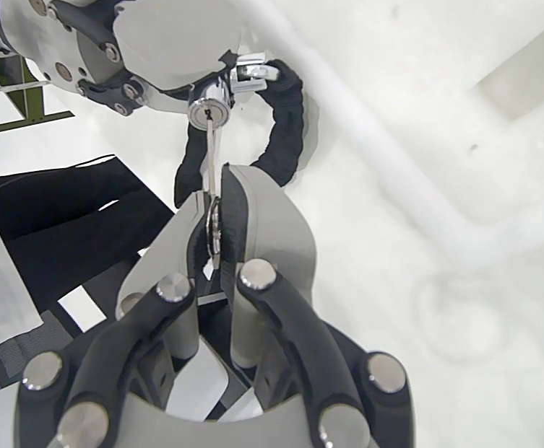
<question>Which sits closer to the camera, the surface at (428, 63) or the surface at (77, 3), in this frame?
A. the surface at (428, 63)
B. the surface at (77, 3)</question>
<answer>B</answer>
<question>which is deeper the surface at (204, 255) or the keyhole seen at (209, 112)
A. the surface at (204, 255)
B. the keyhole seen at (209, 112)</question>
<answer>B</answer>
<question>Check whether the surface at (533, 72) lies at a greater depth than the surface at (393, 257).
A. No
B. Yes</question>
<answer>A</answer>
<question>Along the viewing direction, how far away is the surface at (498, 160)?
A. 4 centimetres
B. 16 centimetres
C. 32 centimetres
D. 8 centimetres</question>
<answer>B</answer>
